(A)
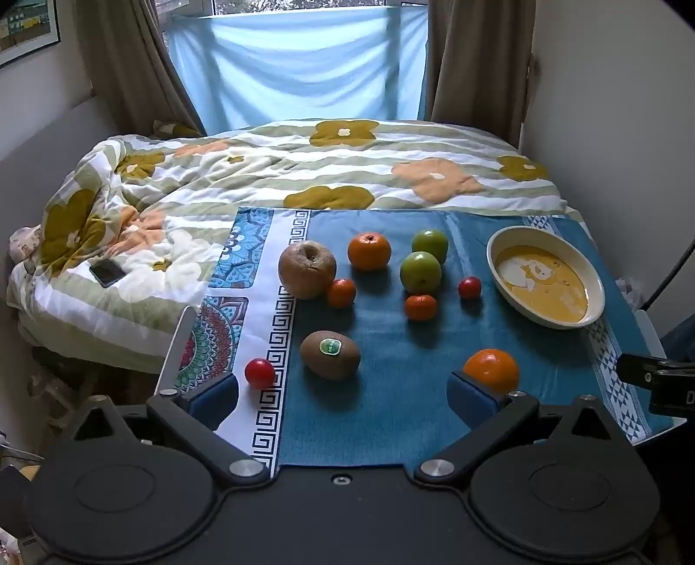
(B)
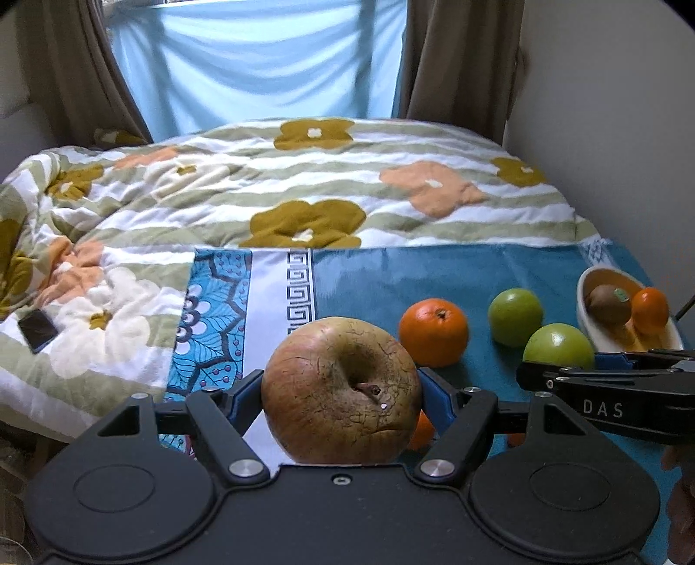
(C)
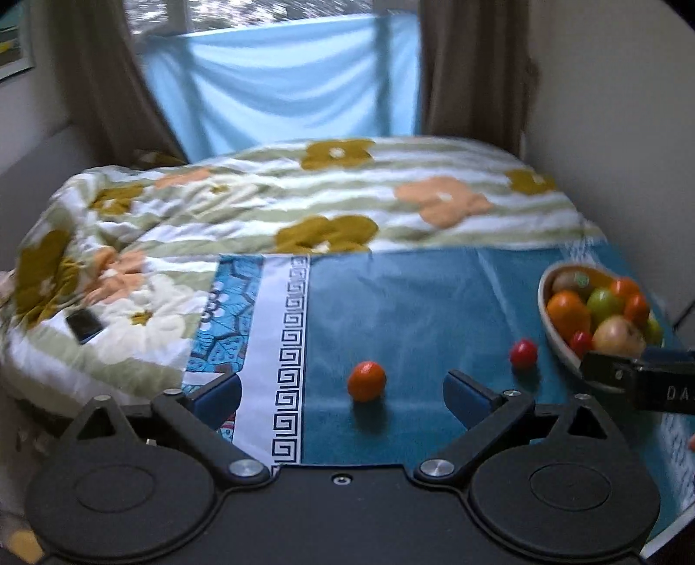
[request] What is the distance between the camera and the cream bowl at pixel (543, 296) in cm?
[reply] Approx. 31.5 cm
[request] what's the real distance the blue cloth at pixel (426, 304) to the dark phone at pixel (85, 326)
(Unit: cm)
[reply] Approx. 76.8 cm
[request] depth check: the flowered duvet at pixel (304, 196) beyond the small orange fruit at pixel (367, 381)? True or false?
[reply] True
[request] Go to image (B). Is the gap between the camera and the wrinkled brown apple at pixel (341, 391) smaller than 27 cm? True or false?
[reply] True
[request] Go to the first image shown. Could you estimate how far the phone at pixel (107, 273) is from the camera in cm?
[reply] Approx. 72.4 cm
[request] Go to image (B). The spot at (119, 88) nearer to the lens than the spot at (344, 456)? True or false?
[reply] False
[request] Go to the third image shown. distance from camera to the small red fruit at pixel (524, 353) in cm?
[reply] Approx. 28.1 cm
